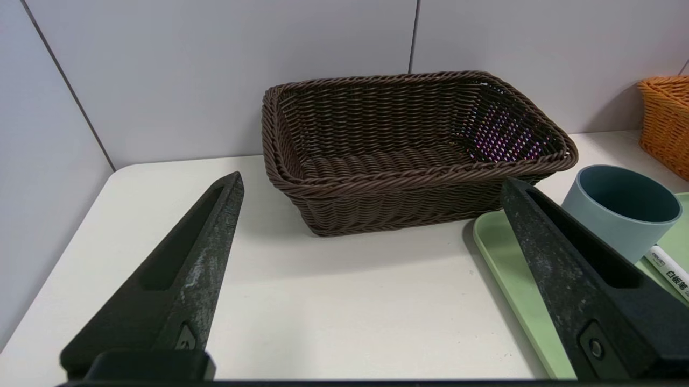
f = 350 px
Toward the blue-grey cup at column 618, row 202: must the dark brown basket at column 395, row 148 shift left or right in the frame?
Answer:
right
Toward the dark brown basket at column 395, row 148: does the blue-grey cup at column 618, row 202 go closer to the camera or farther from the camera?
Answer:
farther
